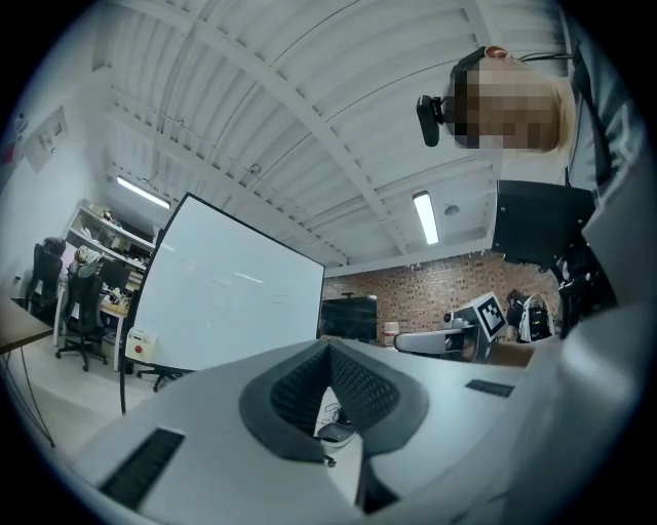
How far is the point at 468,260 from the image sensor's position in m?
2.930

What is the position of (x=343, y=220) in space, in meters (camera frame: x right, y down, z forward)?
(0.276, -0.848, 3.386)

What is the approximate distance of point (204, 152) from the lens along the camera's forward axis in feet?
6.003

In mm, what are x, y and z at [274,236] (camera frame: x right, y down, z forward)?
(-1639, -656, 4321)

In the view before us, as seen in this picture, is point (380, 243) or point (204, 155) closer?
point (204, 155)

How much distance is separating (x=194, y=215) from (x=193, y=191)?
10.070 ft

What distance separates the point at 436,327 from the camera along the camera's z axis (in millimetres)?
2852

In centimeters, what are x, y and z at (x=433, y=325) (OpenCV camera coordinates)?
(227.6, 148.6, 290.8)

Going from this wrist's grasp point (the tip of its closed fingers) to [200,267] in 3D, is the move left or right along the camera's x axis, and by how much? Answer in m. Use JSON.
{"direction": "left", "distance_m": 0.848}

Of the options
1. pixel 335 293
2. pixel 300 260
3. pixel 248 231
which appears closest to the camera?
pixel 248 231

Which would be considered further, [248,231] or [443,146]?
[443,146]

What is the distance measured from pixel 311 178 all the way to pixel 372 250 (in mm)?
2822

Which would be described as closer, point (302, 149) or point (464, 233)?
point (302, 149)

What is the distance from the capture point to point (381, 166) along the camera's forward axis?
2.089 meters

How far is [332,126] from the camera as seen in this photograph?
1616 mm

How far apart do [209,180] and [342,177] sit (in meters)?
2.299

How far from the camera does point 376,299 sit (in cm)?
299.0

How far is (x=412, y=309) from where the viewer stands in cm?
332.7

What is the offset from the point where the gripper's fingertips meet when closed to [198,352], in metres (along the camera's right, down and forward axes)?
(-0.816, 0.519, 0.576)

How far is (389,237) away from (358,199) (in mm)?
1530

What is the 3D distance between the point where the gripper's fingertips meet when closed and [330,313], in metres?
3.620

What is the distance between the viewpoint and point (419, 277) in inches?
137.94

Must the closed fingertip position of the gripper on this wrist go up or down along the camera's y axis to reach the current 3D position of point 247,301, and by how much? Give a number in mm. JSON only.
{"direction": "down", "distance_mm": 266}

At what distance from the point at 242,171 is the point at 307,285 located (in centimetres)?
231.1

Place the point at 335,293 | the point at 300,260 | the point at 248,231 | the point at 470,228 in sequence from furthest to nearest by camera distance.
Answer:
the point at 335,293 > the point at 470,228 > the point at 300,260 > the point at 248,231

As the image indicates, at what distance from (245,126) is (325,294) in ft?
15.186

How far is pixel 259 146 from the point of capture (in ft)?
6.043
